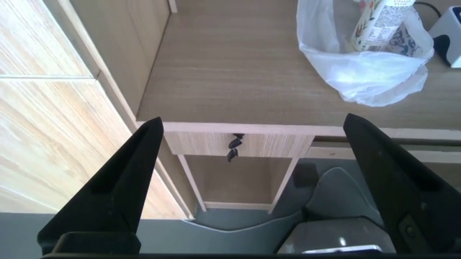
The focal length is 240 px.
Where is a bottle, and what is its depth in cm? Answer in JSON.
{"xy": [385, 13], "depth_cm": 40.8}
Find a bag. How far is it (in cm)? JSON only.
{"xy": [373, 78], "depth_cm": 37.4}
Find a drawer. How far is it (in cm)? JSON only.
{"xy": [188, 143], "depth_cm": 48.3}
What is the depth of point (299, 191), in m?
1.050
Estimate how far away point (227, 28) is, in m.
0.542
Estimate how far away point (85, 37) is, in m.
0.266
